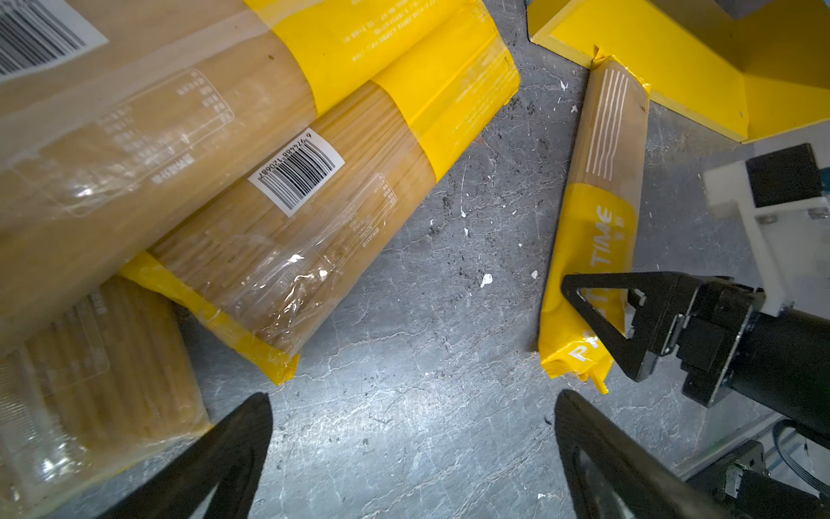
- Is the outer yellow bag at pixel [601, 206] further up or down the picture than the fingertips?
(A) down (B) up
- (B)
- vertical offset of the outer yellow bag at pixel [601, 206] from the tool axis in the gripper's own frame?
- Up 0.005m
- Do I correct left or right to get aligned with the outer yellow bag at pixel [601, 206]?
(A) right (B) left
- (A)
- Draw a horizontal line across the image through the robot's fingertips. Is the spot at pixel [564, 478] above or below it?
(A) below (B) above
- (A)
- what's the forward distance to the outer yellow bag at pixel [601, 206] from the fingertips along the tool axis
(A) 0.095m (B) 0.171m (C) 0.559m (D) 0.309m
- (B)
